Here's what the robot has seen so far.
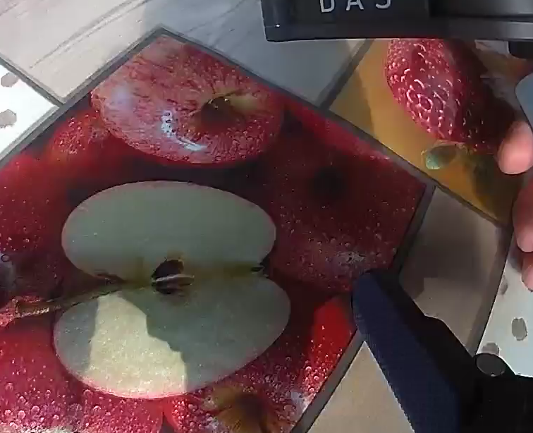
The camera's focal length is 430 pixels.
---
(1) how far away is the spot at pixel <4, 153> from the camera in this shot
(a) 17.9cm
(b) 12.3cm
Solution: b
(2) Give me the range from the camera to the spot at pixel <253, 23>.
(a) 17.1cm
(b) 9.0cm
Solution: a
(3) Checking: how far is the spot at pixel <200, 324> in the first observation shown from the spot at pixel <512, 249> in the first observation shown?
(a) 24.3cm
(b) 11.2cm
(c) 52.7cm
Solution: b
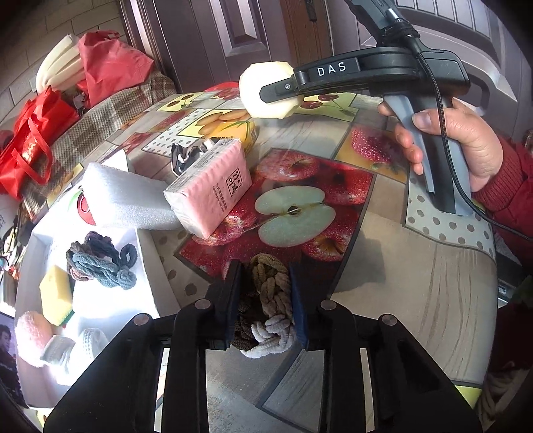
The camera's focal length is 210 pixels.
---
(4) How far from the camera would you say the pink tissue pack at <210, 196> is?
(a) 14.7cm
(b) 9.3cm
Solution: a
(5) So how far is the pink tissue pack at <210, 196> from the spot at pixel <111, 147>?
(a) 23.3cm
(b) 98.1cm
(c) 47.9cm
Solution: c
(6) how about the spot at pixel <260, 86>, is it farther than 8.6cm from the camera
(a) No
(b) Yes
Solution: b
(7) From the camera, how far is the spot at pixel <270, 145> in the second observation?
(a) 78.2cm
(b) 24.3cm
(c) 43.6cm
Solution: b
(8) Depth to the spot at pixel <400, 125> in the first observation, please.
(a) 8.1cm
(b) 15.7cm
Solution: b
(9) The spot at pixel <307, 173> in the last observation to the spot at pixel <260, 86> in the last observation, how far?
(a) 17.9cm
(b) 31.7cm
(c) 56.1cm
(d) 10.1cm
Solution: d
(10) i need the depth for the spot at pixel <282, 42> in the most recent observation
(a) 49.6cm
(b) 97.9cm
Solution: a
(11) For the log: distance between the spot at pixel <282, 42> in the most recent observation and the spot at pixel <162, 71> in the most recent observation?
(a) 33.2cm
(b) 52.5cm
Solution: b
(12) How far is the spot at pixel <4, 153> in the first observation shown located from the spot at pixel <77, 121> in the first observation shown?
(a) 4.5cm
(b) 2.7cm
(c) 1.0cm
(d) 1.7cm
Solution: b
